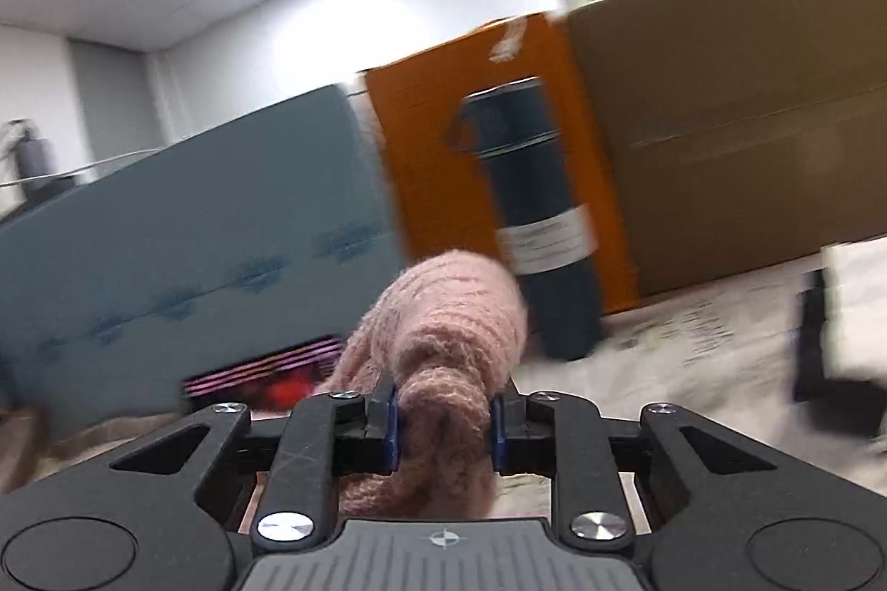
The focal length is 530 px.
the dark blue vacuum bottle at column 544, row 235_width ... 7.2 cm
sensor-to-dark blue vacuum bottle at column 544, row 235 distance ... 40.4 cm
